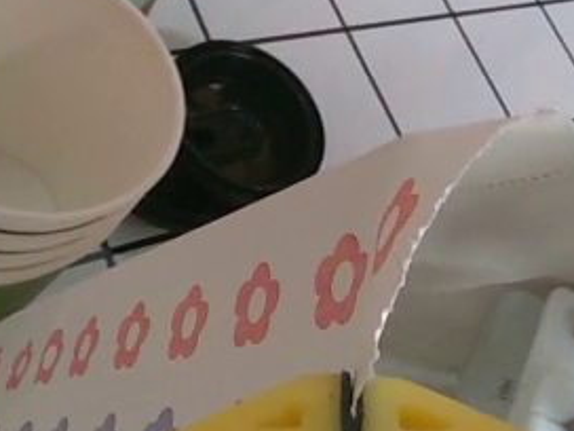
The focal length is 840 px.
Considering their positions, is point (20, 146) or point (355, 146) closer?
point (20, 146)

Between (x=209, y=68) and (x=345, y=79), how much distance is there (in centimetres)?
11.5

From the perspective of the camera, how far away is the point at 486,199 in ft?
0.563

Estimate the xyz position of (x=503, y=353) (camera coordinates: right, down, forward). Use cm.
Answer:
(4.7, 3.0, 18.3)

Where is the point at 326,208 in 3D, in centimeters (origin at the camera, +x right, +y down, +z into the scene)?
(0.6, -0.1, 13.0)

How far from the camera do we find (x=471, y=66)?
567 mm

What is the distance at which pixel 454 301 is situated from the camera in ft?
0.630

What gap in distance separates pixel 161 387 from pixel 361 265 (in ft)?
0.170

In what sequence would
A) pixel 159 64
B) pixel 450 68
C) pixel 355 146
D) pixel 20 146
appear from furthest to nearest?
pixel 450 68
pixel 355 146
pixel 20 146
pixel 159 64

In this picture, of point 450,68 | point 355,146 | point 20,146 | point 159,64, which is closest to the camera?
point 159,64

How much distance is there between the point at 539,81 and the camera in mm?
595

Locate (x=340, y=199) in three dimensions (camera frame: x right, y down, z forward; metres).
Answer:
(0.008, -0.003, 0.128)

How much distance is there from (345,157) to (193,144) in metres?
0.109

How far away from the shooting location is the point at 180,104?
10.16 inches

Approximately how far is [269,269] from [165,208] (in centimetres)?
26.7

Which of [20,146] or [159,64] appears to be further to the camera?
[20,146]

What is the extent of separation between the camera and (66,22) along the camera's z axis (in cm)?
27.4

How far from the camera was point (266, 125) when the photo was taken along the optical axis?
1.440 ft

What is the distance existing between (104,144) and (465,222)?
161mm

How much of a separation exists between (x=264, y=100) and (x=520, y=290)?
0.272 meters

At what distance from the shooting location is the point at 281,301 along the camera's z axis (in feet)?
0.419

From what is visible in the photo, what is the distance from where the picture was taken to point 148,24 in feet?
0.867

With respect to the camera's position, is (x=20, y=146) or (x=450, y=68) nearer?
(x=20, y=146)
